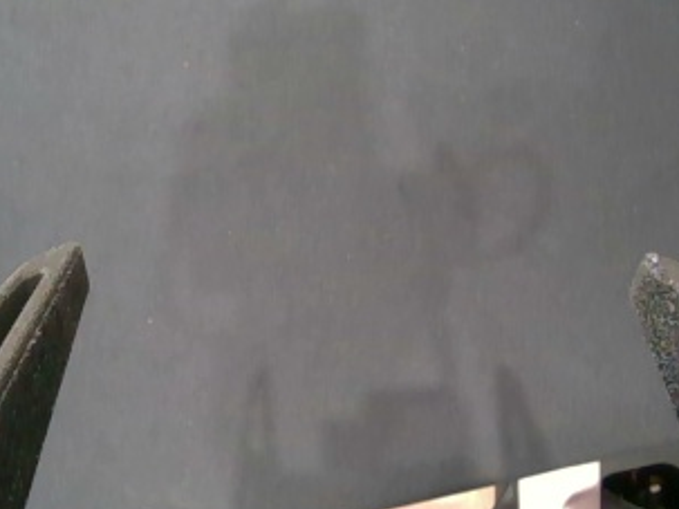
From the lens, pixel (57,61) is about 0.35 m away.
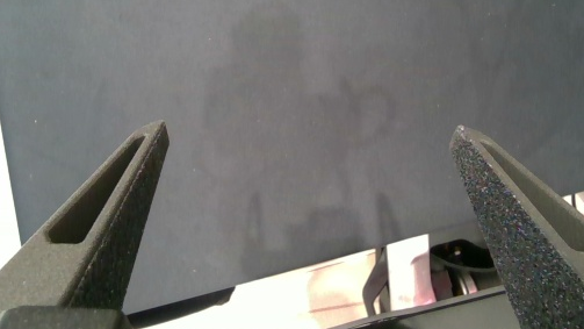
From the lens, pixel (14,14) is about 0.35 m away.
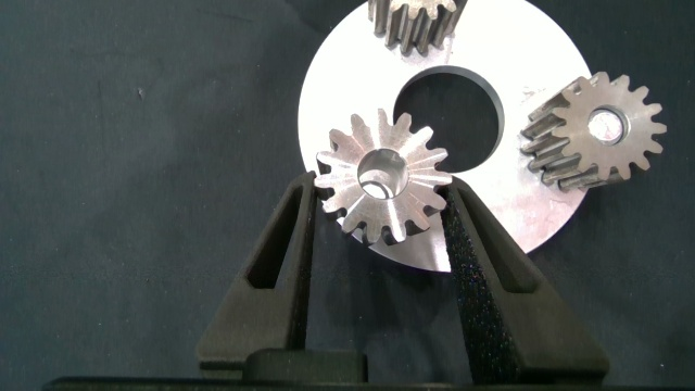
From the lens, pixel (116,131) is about 0.17 m away.
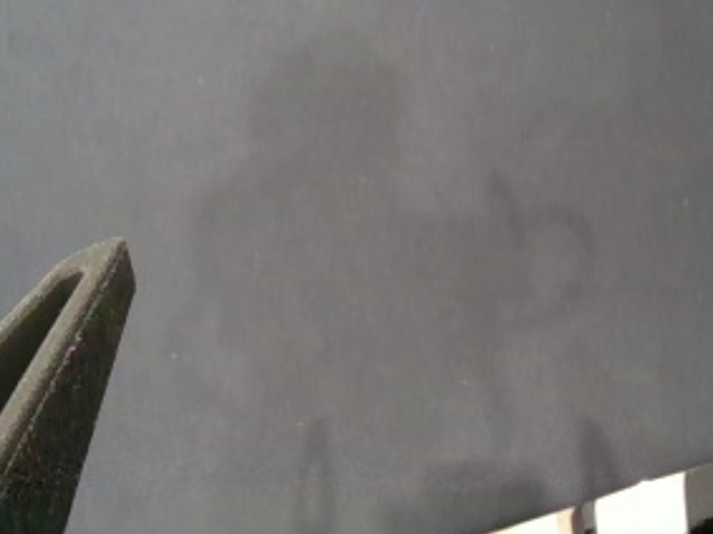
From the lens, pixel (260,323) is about 0.34 m away.
